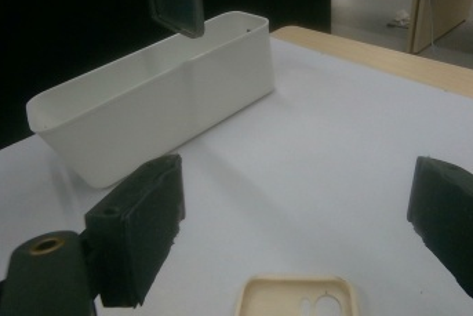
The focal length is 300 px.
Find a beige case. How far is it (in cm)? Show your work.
Pixel: (298, 298)
Opposite edges: (240, 295), (355, 295)
Span in pixels = 355 − 240 = 115 px
Real span ≈ 8.1 cm
Distance = focal length × real span / span in pixels = 300 × 8.1 / 115 = 21.1 cm
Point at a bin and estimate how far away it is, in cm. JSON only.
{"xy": [148, 94], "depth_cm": 30.9}
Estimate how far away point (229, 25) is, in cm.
42.3
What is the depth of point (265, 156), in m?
0.328
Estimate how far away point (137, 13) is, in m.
0.826
